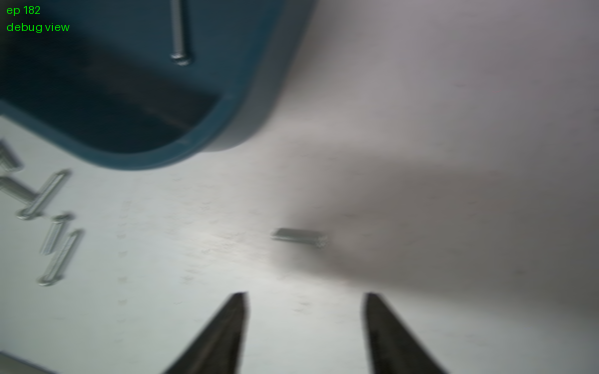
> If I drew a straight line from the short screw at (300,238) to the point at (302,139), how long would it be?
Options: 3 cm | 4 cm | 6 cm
6 cm
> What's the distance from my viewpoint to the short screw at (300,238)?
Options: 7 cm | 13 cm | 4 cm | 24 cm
13 cm
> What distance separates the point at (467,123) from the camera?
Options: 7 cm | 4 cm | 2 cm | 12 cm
12 cm
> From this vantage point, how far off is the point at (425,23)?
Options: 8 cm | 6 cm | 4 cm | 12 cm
12 cm
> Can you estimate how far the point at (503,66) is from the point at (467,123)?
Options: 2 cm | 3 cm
3 cm
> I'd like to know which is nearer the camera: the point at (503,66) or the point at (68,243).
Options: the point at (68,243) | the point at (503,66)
the point at (503,66)
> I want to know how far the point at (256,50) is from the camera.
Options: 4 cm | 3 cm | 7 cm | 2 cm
7 cm
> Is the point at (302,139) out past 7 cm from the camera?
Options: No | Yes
Yes
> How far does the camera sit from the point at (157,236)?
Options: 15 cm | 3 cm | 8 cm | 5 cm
15 cm
